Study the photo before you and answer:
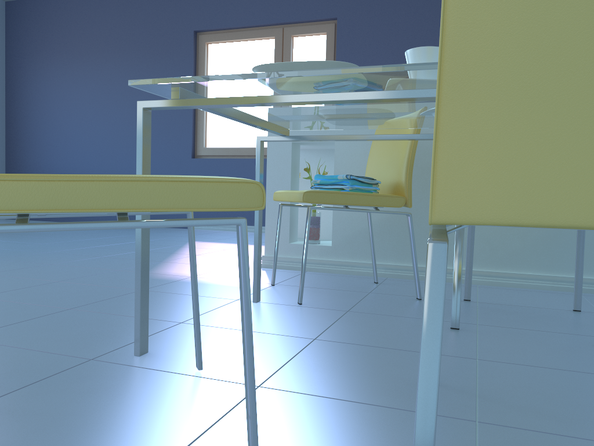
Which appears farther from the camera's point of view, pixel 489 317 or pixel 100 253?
pixel 100 253

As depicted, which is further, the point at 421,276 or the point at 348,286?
the point at 421,276

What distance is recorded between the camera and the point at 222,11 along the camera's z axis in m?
5.01

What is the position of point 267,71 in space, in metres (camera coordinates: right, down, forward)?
(-0.06, -0.30, 1.01)

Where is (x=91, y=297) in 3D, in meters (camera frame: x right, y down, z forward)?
(-0.70, 0.25, 1.74)

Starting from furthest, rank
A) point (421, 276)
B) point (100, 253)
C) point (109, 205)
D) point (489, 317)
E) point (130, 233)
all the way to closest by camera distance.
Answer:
point (130, 233) > point (100, 253) > point (421, 276) > point (489, 317) > point (109, 205)

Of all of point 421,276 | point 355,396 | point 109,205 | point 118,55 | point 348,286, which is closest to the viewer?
point 109,205

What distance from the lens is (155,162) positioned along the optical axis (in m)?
5.32

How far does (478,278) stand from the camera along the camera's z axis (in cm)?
222

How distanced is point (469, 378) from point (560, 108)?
67 cm

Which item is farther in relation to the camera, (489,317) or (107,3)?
(107,3)

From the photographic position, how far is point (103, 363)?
1.07 m

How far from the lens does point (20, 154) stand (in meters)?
5.92

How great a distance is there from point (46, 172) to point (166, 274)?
4276 millimetres

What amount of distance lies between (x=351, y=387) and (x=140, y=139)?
67 cm

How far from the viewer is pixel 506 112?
1.84 feet

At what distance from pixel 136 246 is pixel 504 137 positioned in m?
0.81

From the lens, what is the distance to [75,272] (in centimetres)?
227

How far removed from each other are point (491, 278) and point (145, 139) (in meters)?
1.65

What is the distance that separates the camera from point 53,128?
5.75 metres

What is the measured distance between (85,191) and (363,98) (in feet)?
1.75

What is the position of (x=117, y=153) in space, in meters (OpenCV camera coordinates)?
(-1.91, -0.74, 5.48)

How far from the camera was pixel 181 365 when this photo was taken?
1.07 m
